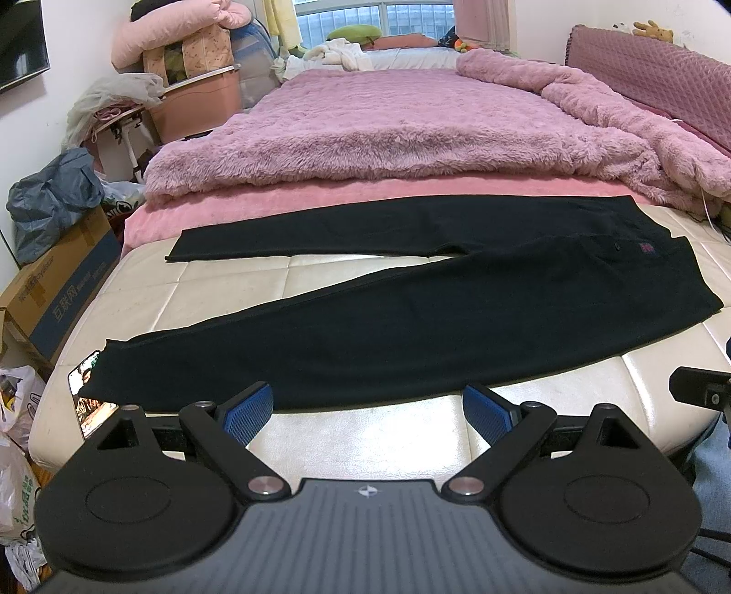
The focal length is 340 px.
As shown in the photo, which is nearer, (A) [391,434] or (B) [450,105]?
(A) [391,434]

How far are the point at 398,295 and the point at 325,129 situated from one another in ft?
1.366

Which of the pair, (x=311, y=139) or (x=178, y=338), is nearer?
(x=178, y=338)

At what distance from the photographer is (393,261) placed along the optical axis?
1.524ft

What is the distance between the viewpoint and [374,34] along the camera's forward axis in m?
2.033

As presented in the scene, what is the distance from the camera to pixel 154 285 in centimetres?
49.8

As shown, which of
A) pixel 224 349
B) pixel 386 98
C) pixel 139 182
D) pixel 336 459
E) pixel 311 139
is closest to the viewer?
pixel 336 459

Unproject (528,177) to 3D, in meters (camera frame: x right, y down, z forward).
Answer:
(0.333, -0.259, 0.613)

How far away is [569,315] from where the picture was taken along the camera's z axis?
349mm

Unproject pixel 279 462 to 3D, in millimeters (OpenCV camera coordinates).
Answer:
(-77, 142, 273)

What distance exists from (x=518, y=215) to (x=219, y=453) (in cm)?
54.7

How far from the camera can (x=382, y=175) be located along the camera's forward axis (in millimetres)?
623

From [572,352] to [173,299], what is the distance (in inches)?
21.33

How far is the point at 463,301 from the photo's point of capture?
15.11 inches

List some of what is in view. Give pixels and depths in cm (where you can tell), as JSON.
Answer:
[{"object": "fluffy pink blanket", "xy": [388, 137], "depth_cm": 59.7}, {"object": "grey bag", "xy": [50, 200]}, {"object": "phone", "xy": [84, 379], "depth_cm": 33.6}]

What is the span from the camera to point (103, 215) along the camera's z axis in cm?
110.8

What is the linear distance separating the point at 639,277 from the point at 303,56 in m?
2.484

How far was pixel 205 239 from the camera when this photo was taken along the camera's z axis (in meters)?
0.566
